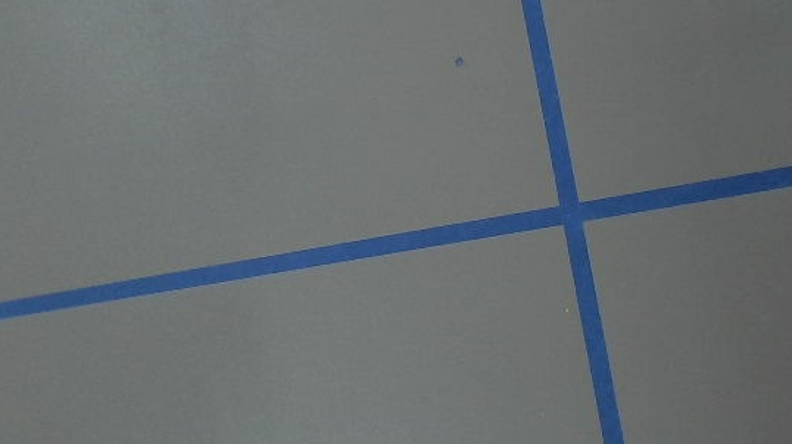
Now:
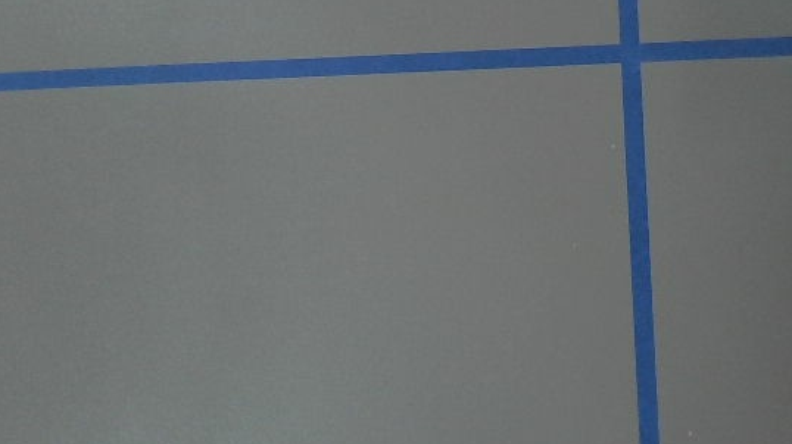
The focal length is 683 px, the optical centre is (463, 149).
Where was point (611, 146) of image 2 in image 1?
[565, 310]
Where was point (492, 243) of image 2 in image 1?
[461, 419]
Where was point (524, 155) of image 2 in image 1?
[481, 327]
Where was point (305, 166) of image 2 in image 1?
[275, 360]
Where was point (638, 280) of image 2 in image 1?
[611, 443]
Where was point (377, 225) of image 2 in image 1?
[349, 411]
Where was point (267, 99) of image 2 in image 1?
[233, 299]
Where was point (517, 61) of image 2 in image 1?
[461, 235]
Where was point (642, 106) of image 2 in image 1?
[590, 266]
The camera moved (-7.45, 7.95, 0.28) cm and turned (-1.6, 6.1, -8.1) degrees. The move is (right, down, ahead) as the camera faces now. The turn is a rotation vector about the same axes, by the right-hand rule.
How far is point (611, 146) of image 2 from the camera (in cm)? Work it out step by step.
Match in image 1: (565, 310)
Lens distortion: small
Corrected for the turn = (565, 310) rotated by (1.6, -6.1, 8.1) degrees = (469, 296)
Shift in y = 296 − 146 = 150 px
Pixels from centre = 296 − 149 = 147 px
Depth = (focal length × move down − pixels from centre × move ahead) ÷ shift = (683 × 7.95 − 147 × 0.28) ÷ 150 = (5429.85 − 41.16) ÷ 150 = 5388.69 ÷ 150 = 35.9 cm
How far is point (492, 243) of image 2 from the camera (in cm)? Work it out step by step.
Match in image 1: (461, 419)
Lens distortion: small
Corrected for the turn = (461, 419) rotated by (1.6, -6.1, 8.1) degrees = (352, 391)
Shift in y = 391 − 243 = 148 px
Pixels from centre = 391 − 149 = 242 px
Depth = (focal length × move down − pixels from centre × move ahead) ÷ shift = (683 × 7.95 − 242 × 0.28) ÷ 148 = (5429.85 − 67.76) ÷ 148 = 5362.09 ÷ 148 = 36.2 cm
